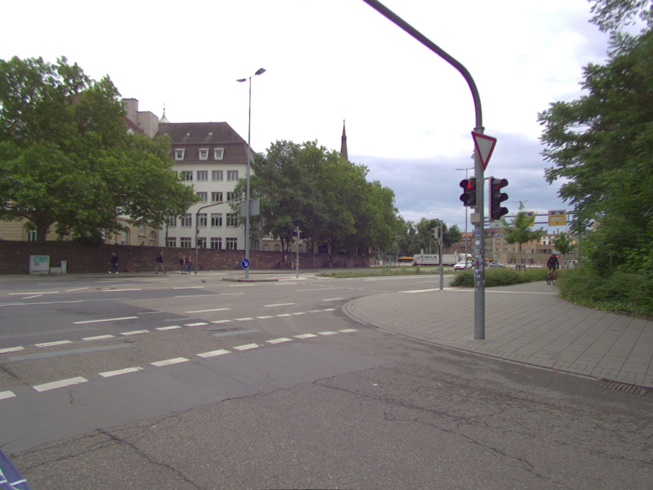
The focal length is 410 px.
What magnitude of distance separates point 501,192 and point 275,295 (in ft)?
30.7

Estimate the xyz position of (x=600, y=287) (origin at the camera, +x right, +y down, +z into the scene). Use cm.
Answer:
(807, 121, 1241)

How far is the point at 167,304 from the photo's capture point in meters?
11.6

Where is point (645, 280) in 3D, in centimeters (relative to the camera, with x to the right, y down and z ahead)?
(822, 89, 1091)

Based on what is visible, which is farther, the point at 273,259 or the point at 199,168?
the point at 199,168

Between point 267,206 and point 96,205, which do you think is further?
point 267,206

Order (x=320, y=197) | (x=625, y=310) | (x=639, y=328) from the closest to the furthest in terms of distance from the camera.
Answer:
(x=639, y=328)
(x=625, y=310)
(x=320, y=197)

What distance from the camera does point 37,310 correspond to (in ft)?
31.5

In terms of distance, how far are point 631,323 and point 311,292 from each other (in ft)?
34.4

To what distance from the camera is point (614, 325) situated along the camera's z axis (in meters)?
8.61

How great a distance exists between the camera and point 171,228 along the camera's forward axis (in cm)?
5930

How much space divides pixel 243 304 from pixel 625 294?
10.6 meters

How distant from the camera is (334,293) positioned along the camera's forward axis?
644 inches

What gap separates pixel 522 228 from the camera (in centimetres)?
3044

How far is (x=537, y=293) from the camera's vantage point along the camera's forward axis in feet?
47.7

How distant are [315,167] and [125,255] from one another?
29616mm

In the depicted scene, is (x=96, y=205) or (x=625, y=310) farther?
(x=96, y=205)

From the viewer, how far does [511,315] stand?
393 inches

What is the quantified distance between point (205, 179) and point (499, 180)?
56.2 metres

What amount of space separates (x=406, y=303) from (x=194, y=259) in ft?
90.2

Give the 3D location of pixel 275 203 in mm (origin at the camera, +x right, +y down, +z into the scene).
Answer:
(-6268, -4841, 49229)

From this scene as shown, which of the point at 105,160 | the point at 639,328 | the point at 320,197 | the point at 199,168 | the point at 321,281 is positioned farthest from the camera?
the point at 199,168

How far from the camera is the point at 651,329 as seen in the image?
816cm
